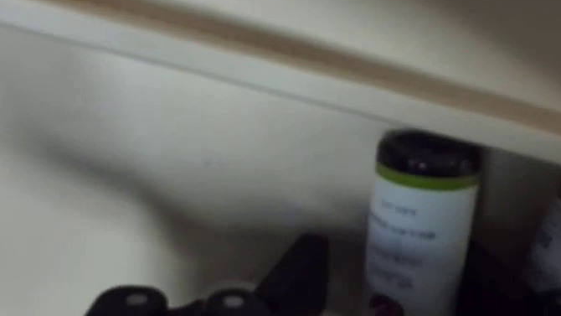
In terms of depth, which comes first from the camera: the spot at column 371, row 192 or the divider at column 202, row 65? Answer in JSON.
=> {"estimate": "divider at column 202, row 65"}
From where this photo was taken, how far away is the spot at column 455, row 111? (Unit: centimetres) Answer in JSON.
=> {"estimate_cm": 14.1}
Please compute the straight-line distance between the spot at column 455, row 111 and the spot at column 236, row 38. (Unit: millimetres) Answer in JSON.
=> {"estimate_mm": 52}
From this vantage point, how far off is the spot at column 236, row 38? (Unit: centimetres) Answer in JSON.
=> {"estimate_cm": 14.1}
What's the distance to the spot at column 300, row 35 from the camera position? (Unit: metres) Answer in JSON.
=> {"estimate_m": 0.143}
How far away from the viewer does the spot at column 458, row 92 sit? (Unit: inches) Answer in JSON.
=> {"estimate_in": 6.1}
